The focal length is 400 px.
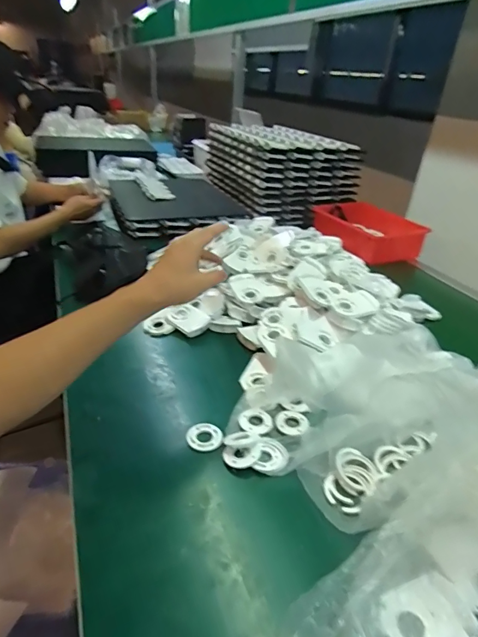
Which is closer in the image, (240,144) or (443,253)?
(240,144)

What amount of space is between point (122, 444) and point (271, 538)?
0.237 meters

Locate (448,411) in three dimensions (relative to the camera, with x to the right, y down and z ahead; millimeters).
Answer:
(273, 121, 525)

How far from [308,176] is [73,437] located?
108.9 cm

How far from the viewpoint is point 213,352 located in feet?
2.273

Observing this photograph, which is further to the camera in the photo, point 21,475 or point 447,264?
point 447,264

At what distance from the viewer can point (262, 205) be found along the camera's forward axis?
1.301 meters

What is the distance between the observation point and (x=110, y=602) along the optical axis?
355 mm

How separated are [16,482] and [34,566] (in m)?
0.253

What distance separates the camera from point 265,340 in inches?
26.06

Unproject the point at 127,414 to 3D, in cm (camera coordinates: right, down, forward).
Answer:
(-15.3, 13.2, 55.3)

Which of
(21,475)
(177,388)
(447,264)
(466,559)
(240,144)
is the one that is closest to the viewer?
(466,559)

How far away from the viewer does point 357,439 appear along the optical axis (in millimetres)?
521

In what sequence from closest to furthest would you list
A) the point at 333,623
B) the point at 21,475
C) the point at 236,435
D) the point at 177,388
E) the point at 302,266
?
1. the point at 333,623
2. the point at 236,435
3. the point at 177,388
4. the point at 302,266
5. the point at 21,475

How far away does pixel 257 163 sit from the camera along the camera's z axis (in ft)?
4.106

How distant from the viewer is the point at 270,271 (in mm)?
848

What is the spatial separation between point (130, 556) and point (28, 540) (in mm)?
817

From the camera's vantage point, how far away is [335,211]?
4.373 ft

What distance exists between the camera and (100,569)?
1.244 feet

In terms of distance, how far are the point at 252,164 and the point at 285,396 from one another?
92.2cm

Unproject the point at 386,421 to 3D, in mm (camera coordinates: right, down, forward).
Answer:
(195, 137, 532)

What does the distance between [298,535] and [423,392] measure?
0.253 metres

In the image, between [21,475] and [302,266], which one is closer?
[302,266]
